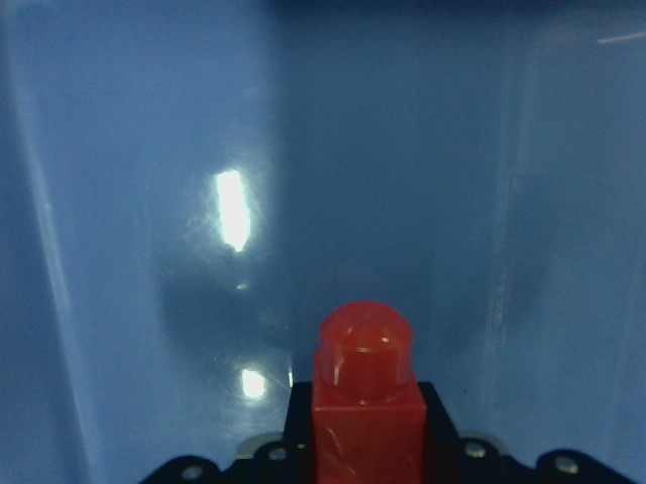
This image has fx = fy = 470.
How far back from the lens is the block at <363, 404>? 0.128 m.
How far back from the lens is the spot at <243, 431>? 0.167 m.
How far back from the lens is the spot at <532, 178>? 0.146 m.
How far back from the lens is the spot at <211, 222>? 0.146 m.
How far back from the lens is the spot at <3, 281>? 0.142 m.
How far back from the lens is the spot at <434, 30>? 0.136 m.
